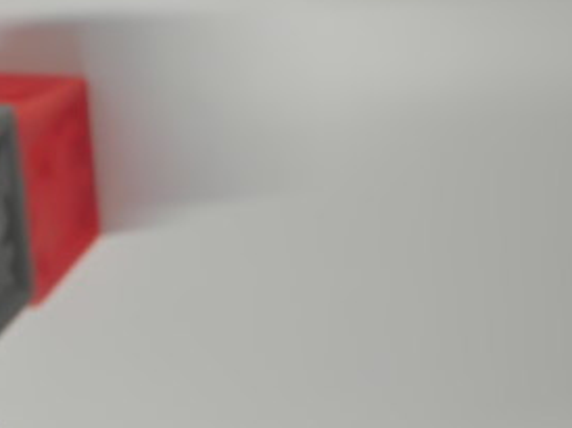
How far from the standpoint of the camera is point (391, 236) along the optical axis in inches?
13.17

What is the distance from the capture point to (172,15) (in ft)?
1.059

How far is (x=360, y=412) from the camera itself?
357mm

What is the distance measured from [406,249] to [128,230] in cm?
8.8

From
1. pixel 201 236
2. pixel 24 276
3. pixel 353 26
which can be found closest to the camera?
pixel 24 276

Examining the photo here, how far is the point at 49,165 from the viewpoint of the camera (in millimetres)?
309

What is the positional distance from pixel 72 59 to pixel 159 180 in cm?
4.5

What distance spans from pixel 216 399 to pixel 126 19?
0.128 meters

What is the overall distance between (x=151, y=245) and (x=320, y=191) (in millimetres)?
58

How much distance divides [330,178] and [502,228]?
0.184 ft

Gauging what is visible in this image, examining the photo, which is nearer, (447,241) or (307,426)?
(447,241)

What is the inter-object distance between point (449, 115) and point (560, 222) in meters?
0.049

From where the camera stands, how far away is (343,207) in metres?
0.334

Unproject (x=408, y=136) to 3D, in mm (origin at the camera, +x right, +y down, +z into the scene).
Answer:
(37, -24, 323)

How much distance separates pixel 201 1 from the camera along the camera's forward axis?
32.0 cm

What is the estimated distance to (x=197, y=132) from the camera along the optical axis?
1.094ft

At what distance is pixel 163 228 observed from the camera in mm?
346

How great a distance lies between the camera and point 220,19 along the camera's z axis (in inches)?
12.62

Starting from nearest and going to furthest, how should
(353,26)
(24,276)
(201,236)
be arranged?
1. (24,276)
2. (353,26)
3. (201,236)

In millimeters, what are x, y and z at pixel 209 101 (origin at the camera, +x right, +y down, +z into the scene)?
(-23, -35, 330)

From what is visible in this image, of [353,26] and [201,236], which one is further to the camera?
[201,236]

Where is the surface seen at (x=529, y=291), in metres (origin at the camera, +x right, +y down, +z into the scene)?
(0.078, 0.025, 0.333)

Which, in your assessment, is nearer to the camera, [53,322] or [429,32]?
[429,32]
